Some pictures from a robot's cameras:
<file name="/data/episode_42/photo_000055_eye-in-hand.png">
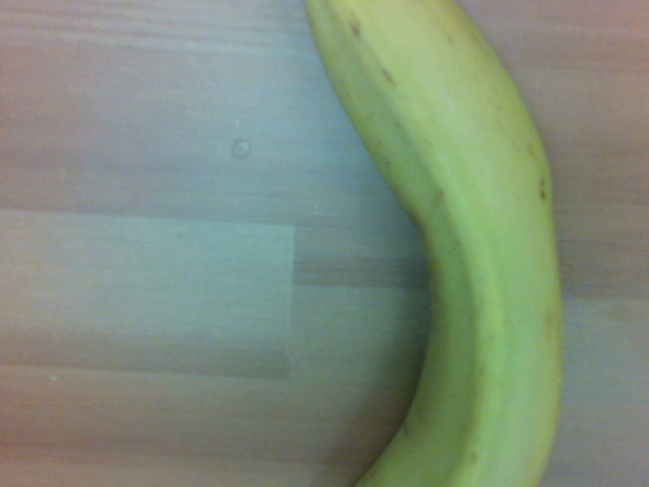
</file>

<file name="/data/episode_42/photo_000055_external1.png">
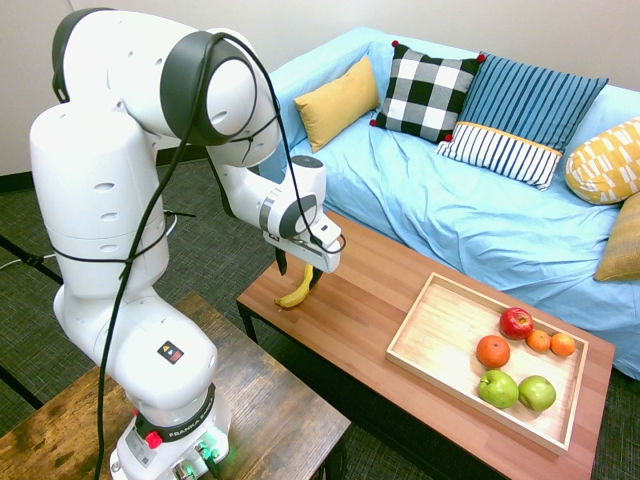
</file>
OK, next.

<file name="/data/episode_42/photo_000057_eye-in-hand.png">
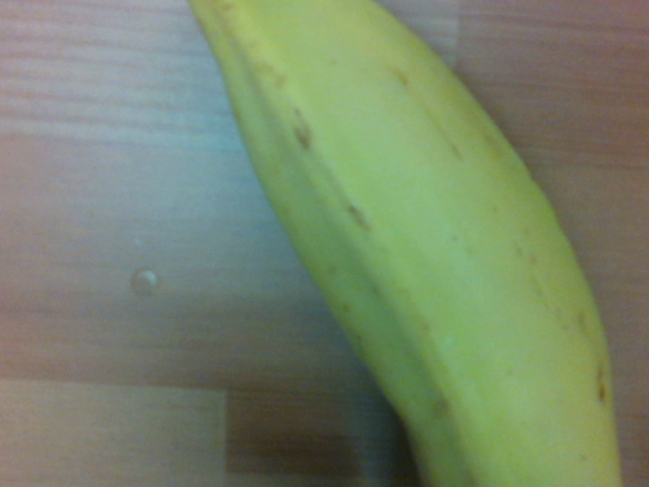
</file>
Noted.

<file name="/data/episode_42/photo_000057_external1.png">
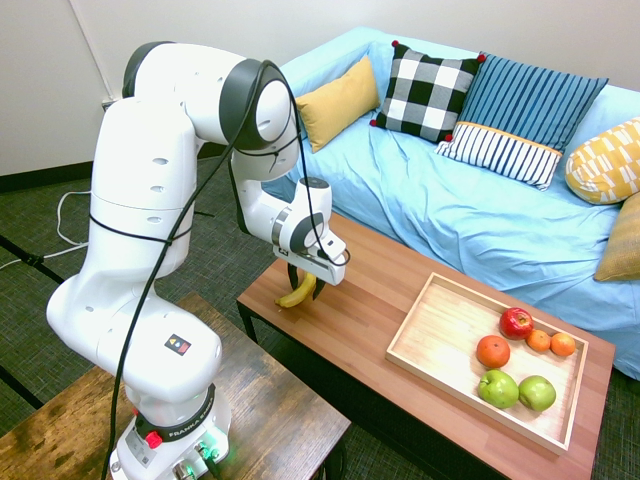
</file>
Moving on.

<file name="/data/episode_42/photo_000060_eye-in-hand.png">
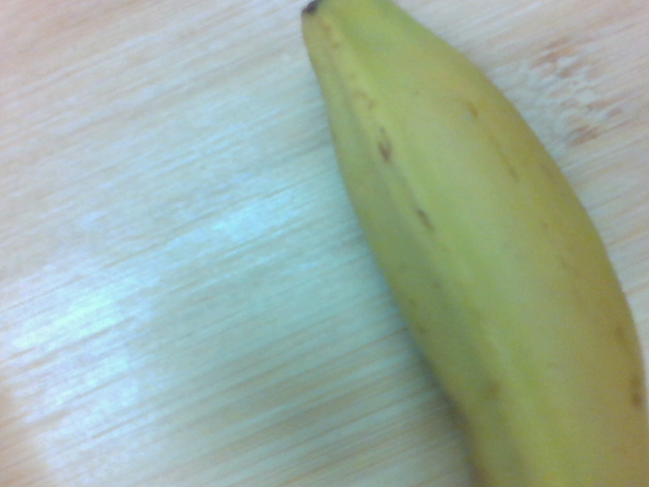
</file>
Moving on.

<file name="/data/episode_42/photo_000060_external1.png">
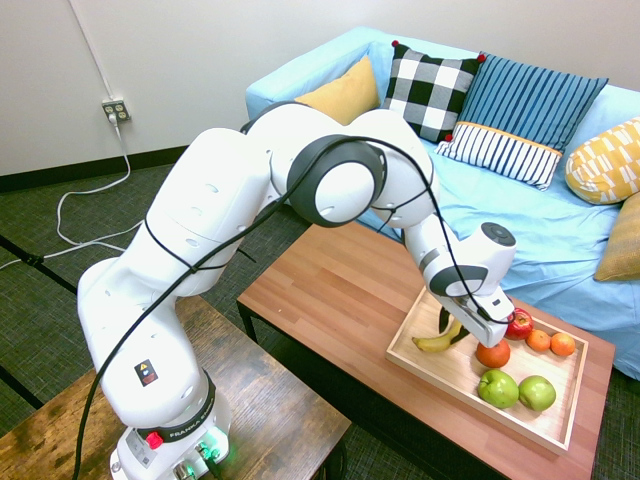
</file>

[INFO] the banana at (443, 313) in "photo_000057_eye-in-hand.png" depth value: 0.112 m
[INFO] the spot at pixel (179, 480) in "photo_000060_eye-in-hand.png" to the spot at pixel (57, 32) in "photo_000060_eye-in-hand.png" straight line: 0.095 m
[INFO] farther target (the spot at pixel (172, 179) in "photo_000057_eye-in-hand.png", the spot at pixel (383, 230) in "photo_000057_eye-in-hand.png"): the spot at pixel (172, 179) in "photo_000057_eye-in-hand.png"
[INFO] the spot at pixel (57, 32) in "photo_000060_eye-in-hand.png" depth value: 0.175 m
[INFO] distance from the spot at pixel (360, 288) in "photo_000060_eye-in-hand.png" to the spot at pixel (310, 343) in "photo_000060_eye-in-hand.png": 0.016 m
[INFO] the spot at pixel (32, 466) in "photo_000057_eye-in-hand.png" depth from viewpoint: 0.157 m
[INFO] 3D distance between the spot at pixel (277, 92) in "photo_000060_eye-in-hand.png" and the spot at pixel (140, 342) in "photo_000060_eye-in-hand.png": 0.059 m
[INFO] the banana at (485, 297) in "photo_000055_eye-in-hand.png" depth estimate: 0.179 m
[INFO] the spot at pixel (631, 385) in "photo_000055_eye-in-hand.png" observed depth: 0.220 m
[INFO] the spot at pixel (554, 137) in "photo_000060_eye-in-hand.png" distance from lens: 0.174 m
